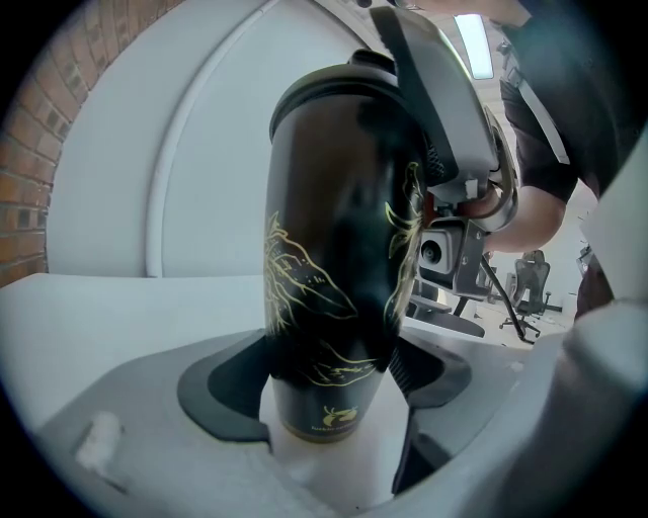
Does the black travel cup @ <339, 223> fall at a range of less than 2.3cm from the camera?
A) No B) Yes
A
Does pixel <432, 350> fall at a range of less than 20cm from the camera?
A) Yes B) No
A
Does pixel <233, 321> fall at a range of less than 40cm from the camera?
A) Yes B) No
A
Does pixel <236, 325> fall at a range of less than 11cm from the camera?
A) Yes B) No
B
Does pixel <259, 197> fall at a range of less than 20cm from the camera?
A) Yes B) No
B
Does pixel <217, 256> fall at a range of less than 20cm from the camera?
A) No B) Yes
A
